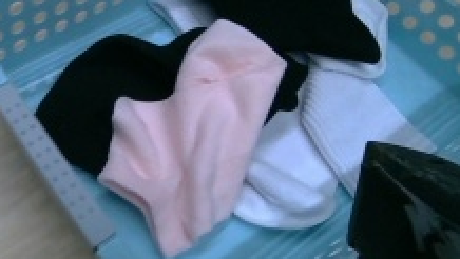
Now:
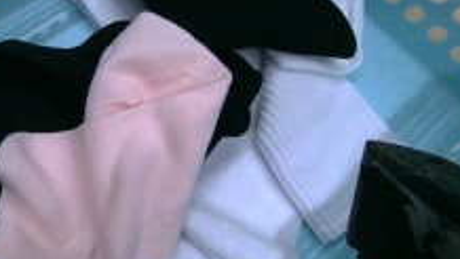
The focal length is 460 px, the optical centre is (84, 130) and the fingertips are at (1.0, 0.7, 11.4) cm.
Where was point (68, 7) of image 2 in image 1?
[156, 18]
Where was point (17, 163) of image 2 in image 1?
[128, 114]
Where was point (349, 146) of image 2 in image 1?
[375, 130]
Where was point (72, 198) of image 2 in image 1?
[164, 147]
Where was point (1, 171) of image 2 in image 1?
[117, 118]
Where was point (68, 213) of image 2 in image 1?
[161, 157]
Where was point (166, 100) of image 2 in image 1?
[238, 78]
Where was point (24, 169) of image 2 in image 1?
[132, 119]
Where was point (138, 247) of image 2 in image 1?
[214, 180]
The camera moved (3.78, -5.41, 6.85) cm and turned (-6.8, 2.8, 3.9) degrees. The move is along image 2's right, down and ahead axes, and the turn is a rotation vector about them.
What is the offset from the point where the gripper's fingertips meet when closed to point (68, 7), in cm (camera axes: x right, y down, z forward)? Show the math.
Match in image 1: (156, 18)
Lens distortion: small
Without the rotation = (156, 18) rotated by (6.8, -2.8, -3.9) degrees = (125, -45)
Disparity in x = 125 - 68 = 57 px
Pixels from centre = 125 - 84 = 41 px
Depth = (focal length * move right - pixels from centre * move ahead) / disparity = (460 * 3.78 - 41 * 6.85) / 57 = (1738.8 - 280.85) / 57 = 1457.95 / 57 = 25.6 cm
Right of the camera = (x - centre x) * depth / focal length = (68 - 84) * 25.6 / 460 = -0.9 cm
Down from the camera = (y - centre y) * depth / focal length = (7 - 130) * 25.6 / 460 = -6.8 cm
Offset = (right, down, depth) - fingertips = (-0.9, -6.8, 25.6) - (1.0, 0.7, 11.4) = (-1.9, -7.5, 14.2) cm
Between the fingers? no
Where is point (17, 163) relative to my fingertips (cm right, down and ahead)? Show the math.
Match in image 1: (128, 114)
Lens distortion: small
Without the rotation = (128, 114) rotated by (6.8, -2.8, -3.9) degrees = (103, 57)
Disparity in y = 57 - 163 = -106 px
Pixels from centre = 57 - 130 = -73 px
Depth = (focal length * move down - pixels from centre * move ahead) / disparity = (460 * (-5.41) - (-73) * 6.85) / (-106) = (-2488.6 - (-500.05)) / (-106) = -1988.55 / (-106) = 18.8 cm
Right of the camera = (x - centre x) * depth / focal length = (17 - 84) * 18.8 / 460 = -2.7 cm
Down from the camera = (y - centre y) * depth / focal length = (163 - 130) * 18.8 / 460 = 1.3 cm
Offset = (right, down, depth) - fingertips = (-2.7, 1.3, 18.8) - (1.0, 0.7, 11.4) = (-3.7, 0.6, 7.4) cm
Between the fingers? no
